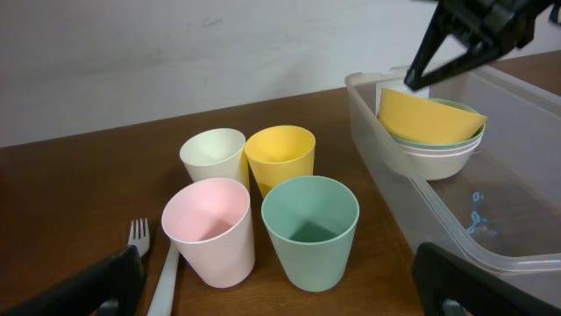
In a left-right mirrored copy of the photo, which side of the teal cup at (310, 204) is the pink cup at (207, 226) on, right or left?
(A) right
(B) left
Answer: A
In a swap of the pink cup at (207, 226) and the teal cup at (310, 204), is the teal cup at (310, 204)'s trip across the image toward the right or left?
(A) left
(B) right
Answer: A
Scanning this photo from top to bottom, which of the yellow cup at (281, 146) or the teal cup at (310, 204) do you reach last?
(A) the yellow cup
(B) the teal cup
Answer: B
